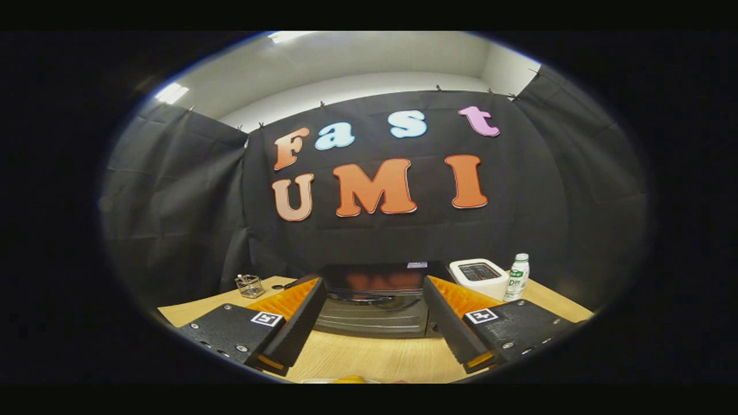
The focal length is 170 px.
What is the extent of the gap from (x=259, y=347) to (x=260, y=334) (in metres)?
0.010

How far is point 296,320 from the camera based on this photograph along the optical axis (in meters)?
0.083

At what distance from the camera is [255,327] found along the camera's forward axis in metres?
0.060

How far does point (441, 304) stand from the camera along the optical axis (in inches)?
3.61

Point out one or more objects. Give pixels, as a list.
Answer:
- white cap (523, 257)
- dark toaster oven (375, 302)
- white boxy appliance (479, 278)
- wooden table (369, 357)
- small wire holder (250, 285)

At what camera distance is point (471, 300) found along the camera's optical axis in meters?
0.080

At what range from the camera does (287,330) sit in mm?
71

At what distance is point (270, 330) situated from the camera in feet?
0.202

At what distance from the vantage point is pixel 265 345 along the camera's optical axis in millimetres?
51

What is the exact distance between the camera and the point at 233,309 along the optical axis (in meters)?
0.069

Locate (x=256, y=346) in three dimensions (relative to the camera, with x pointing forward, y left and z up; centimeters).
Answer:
(4.6, 4.4, -5.3)

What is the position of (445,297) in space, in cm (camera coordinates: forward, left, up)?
(9.5, -7.1, -4.8)
